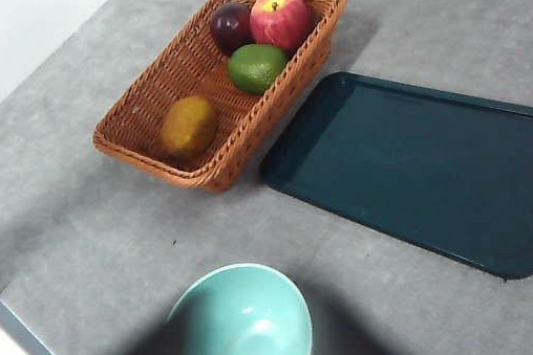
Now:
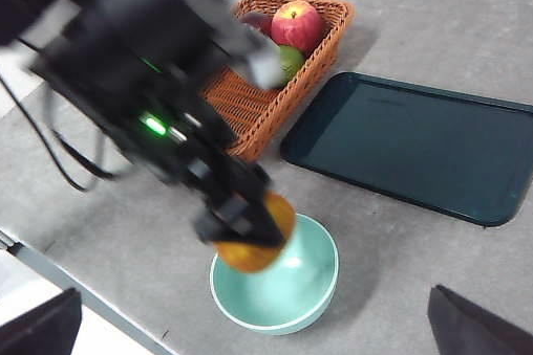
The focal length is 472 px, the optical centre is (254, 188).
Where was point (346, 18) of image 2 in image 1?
[337, 7]
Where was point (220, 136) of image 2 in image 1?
moved
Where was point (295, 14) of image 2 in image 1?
[276, 5]
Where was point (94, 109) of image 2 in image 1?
moved
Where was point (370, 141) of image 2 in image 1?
[365, 161]
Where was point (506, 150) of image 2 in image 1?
out of view
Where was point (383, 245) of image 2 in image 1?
[377, 300]
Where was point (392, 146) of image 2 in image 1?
[392, 167]
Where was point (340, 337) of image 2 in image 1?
out of view
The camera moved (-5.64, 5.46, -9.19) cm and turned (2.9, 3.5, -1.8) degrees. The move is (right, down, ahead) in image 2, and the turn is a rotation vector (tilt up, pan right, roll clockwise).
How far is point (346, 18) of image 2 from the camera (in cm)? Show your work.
Match in image 1: (337, 7)
Lens distortion: small
With the camera's turn undone = (337, 7) rotated by (-2.9, -3.5, 1.8) degrees = (311, 38)
Shift in x = 311 - 346 = -35 px
Pixels from centre = 311 - 254 = 57 px
Depth = (focal length · move right - pixels from centre · move ahead) / shift = (472 · (-5.64) - 57 · (-9.19)) / (-35) = (-2662.08 - (-523.83)) / (-35) = -2138.25 / (-35) = 61.1 cm
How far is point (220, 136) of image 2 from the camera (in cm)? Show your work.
Match in image 1: it moved, so can't triangulate
Depth ≈ 30.9 cm
